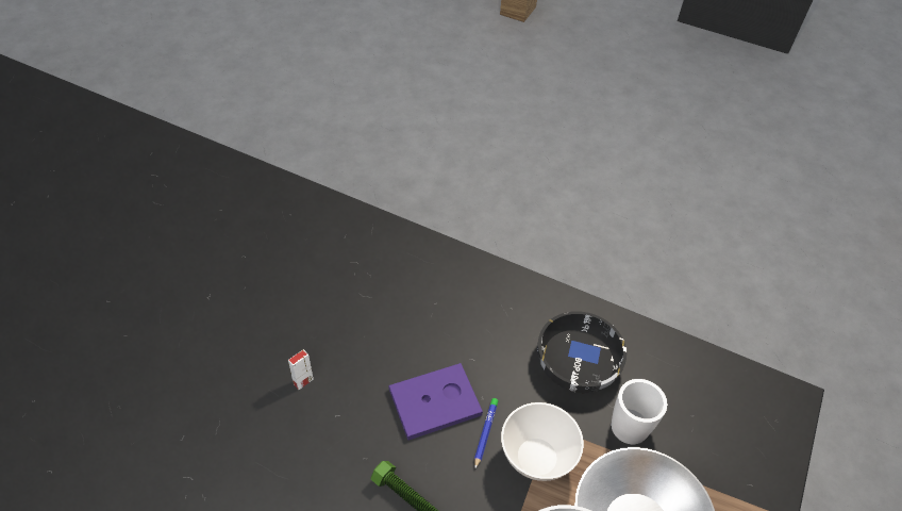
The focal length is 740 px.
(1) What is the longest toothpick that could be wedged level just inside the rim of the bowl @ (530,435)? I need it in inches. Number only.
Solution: 3
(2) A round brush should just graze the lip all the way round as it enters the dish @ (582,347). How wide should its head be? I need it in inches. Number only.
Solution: 4
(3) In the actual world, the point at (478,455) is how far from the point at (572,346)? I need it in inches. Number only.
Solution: 8
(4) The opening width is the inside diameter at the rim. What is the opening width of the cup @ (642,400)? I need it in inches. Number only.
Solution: 2
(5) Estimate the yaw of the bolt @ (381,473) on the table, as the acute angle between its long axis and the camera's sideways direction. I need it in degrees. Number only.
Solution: 39
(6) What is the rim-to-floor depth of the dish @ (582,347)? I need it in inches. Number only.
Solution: 1
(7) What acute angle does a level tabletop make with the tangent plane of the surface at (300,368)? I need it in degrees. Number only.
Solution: 90
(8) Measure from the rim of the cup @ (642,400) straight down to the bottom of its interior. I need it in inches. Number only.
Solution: 2
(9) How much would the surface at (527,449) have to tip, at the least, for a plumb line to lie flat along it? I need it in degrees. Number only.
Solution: 89
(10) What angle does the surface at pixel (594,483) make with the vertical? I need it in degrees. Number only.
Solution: 47
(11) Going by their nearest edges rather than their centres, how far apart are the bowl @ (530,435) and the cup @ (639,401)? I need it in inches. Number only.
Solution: 2
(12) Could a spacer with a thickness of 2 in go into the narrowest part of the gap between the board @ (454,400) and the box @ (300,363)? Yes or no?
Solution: Yes
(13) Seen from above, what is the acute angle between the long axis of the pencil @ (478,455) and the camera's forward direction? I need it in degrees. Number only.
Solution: 14
